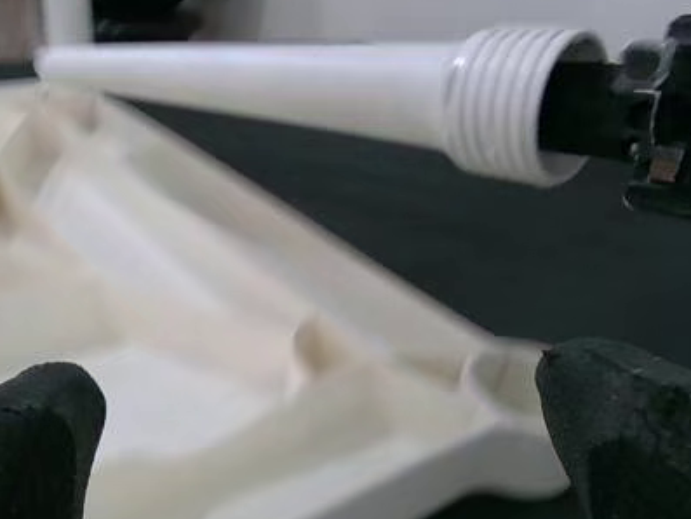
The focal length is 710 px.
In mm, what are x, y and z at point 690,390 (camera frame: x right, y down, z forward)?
(35, 14, 75)

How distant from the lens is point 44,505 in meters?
0.072

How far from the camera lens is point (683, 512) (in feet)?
0.235

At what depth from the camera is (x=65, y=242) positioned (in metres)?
0.350

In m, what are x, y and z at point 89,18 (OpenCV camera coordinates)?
(-0.206, -0.193, 0.560)

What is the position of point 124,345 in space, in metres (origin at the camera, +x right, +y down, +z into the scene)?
(-0.094, 0.037, 0.291)

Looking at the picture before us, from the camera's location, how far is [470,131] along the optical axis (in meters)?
0.235

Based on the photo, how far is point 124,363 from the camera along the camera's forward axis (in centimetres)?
28.5

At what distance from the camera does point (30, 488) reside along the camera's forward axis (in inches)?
2.73

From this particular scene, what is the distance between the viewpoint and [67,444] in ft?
0.260

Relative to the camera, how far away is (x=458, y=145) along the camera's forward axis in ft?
0.787

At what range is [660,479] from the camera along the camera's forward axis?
7.5 cm
